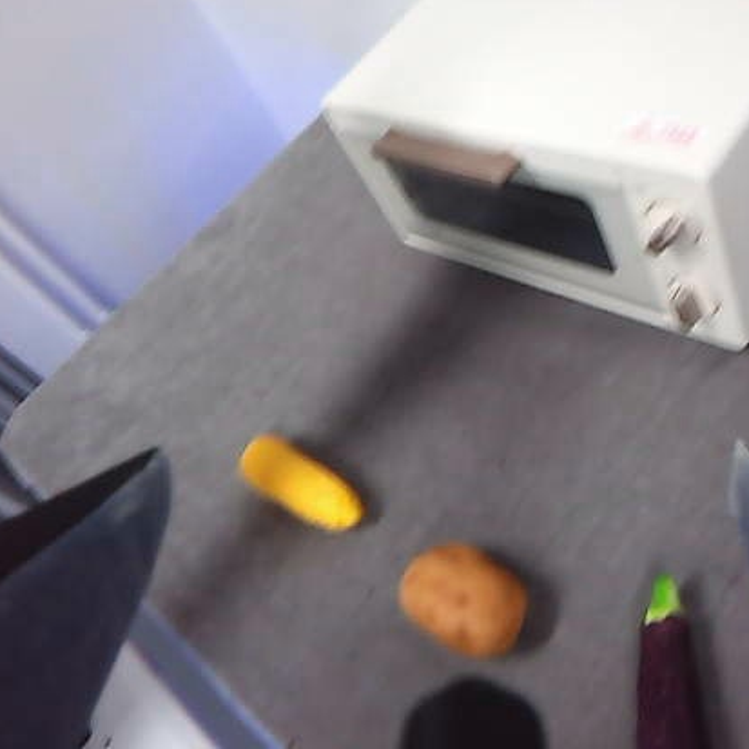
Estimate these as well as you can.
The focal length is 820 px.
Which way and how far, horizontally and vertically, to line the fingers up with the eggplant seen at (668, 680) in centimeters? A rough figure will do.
right by 12 centimetres / down by 30 centimetres
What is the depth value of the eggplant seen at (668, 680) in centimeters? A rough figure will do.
approximately 47 centimetres
